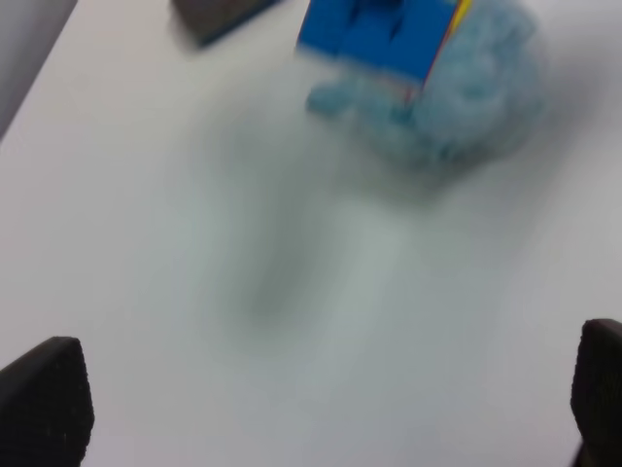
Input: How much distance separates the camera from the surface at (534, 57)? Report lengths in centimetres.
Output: 41.0 centimetres
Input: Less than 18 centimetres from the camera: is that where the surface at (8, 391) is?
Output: yes
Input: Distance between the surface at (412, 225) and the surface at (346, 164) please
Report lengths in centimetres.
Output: 7.4 centimetres
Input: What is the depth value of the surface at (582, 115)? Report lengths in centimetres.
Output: 44.4 centimetres
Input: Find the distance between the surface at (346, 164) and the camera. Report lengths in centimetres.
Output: 48.1 centimetres
